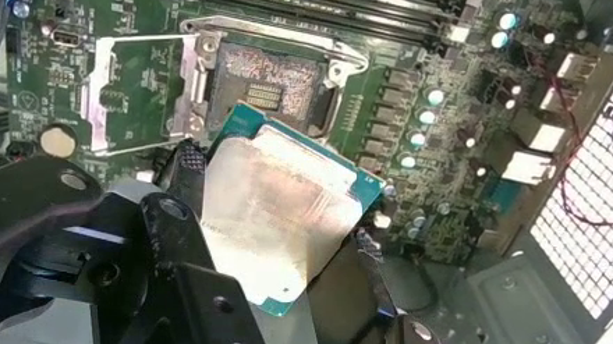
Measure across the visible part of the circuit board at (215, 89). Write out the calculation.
True size ~ 28.9 cm
Edges: (10, 89), (528, 89)
Apparent size = 528 - 10 = 518 px
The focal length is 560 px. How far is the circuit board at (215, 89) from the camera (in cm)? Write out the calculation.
Depth = focal length * true size / apparent size = 560 * 28.9 / 518 = 31.2 cm
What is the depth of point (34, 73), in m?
0.307
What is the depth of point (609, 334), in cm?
23.3
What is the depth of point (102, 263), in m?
0.108
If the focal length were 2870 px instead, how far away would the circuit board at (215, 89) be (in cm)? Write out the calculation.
Depth = focal length * true size / apparent size = 2870 * 28.9 / 518 = 160.1 cm
